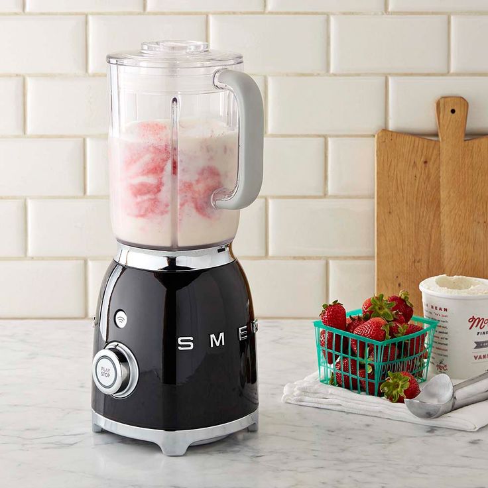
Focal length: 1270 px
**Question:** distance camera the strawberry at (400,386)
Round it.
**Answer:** Approximately 1.3 m

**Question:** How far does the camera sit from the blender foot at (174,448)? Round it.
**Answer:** Approximately 1.2 m

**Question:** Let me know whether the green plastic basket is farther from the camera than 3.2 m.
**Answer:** No

